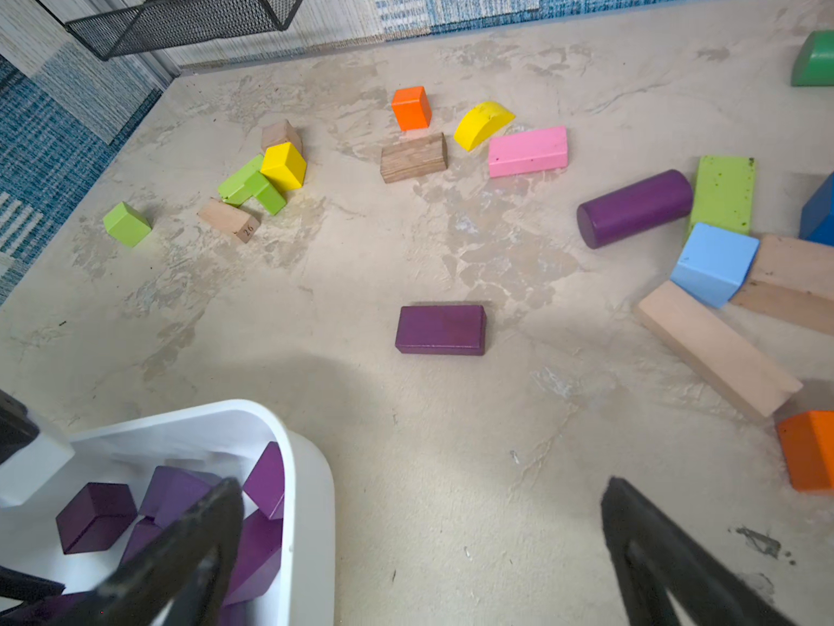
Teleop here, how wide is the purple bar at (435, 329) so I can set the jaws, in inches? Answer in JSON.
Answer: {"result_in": 1.2}
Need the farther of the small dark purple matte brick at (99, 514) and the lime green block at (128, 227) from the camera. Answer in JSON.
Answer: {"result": "lime green block"}
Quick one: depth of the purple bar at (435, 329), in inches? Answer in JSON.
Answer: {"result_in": 9.7}
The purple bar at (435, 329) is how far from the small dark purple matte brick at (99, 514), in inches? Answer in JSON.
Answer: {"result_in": 9.9}
